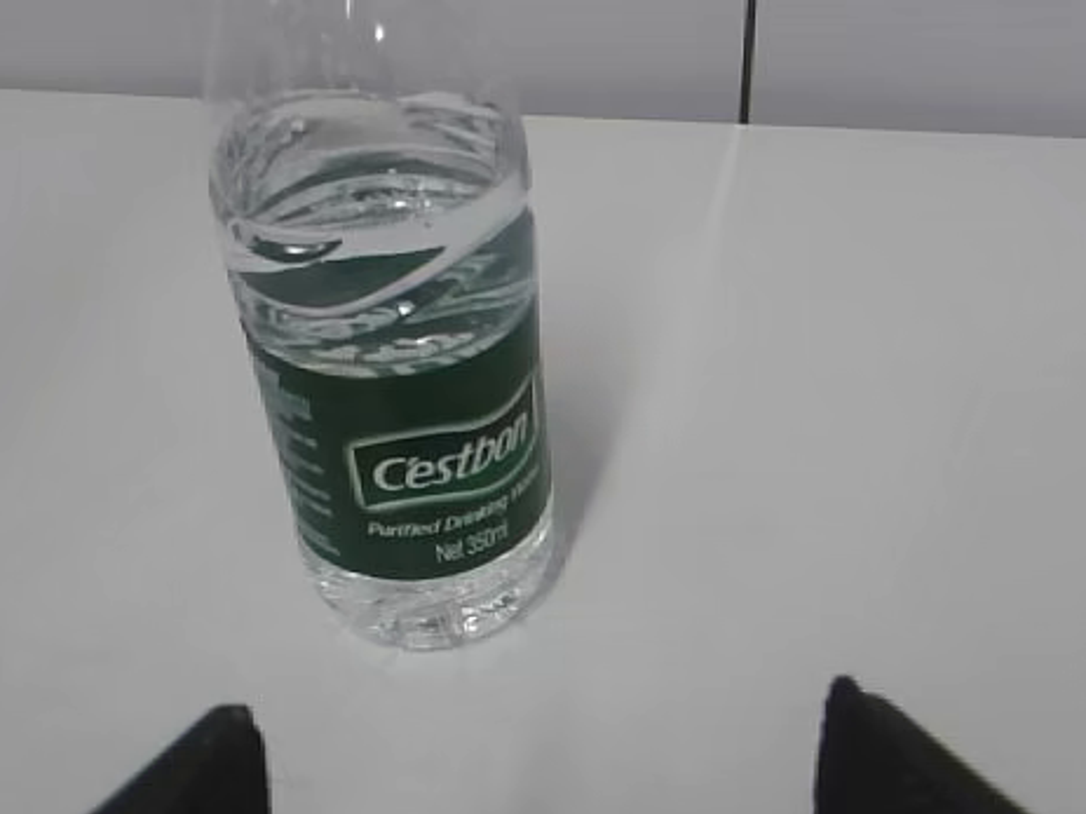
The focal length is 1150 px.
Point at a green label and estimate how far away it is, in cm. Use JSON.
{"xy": [432, 470], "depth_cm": 22.9}
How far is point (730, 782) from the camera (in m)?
0.238
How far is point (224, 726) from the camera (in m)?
0.110
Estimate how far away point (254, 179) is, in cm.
20.3
